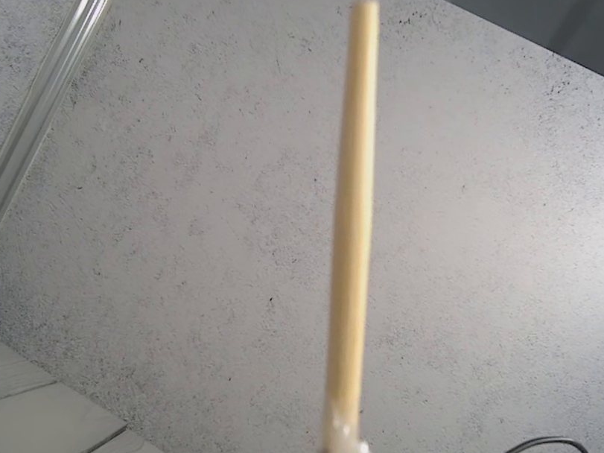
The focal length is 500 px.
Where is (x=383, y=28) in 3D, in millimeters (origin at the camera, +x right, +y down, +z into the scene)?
(118, -257, 706)

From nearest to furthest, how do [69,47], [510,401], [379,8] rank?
1. [510,401]
2. [379,8]
3. [69,47]

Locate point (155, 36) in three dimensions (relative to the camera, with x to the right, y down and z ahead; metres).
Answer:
(-0.220, -0.268, 0.774)

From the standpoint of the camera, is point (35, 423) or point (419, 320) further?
point (35, 423)

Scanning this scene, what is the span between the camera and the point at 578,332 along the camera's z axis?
630 mm

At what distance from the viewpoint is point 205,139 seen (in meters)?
0.74

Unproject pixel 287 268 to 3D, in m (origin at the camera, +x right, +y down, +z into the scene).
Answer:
(-0.019, 0.059, 0.712)

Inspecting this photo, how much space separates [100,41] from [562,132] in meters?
0.69

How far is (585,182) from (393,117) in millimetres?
261

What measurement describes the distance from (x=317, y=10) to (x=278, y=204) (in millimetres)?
267

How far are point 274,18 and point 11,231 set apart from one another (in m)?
0.51

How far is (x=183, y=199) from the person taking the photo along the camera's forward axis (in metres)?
0.75

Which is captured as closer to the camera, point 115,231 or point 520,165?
point 520,165

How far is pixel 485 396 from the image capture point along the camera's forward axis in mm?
647

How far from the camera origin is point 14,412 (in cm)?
74.8

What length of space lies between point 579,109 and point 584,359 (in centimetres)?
30.2

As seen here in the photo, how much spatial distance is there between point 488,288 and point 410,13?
1.211 ft

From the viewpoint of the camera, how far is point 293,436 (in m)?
0.69

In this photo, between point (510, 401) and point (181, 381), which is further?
point (181, 381)

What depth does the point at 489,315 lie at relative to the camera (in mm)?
653

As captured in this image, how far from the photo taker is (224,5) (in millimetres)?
753

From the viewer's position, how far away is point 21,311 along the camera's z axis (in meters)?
0.79

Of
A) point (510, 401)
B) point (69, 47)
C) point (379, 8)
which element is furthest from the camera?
point (69, 47)
